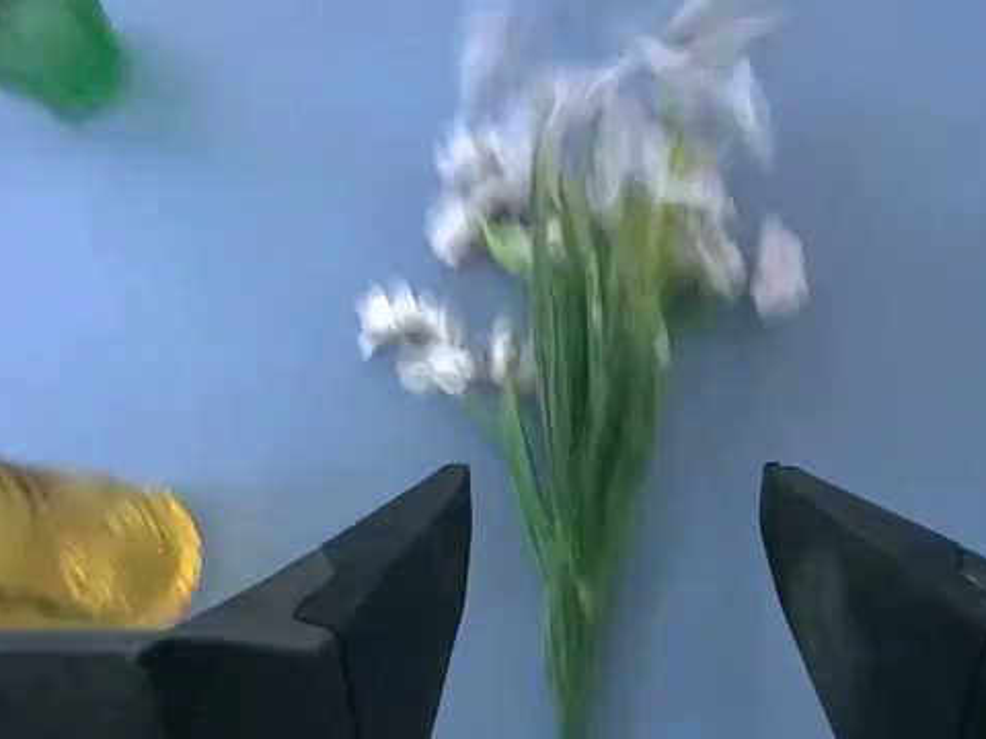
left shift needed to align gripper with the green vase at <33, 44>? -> Yep.
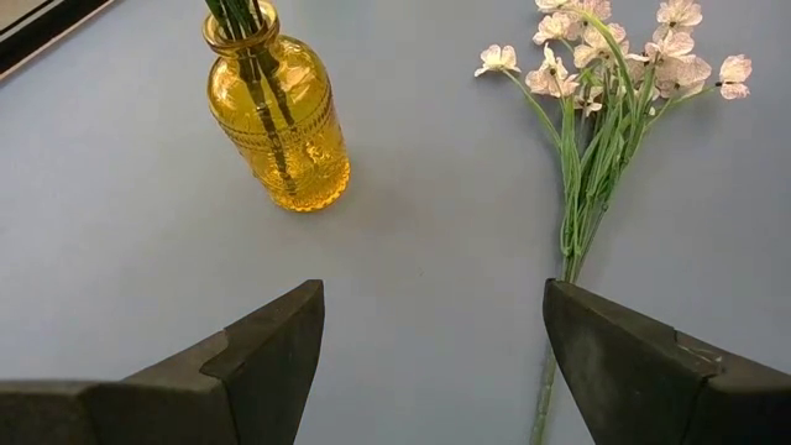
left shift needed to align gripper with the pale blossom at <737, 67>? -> Nope.
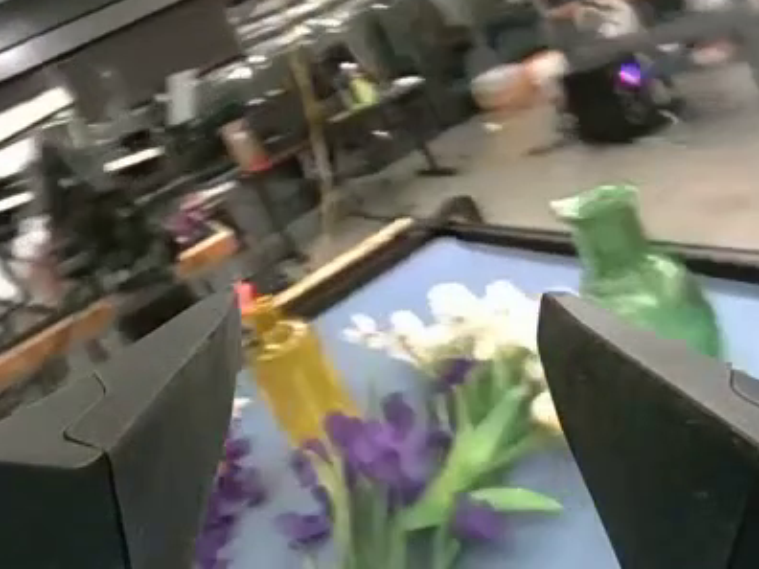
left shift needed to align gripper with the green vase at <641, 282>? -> Nope.
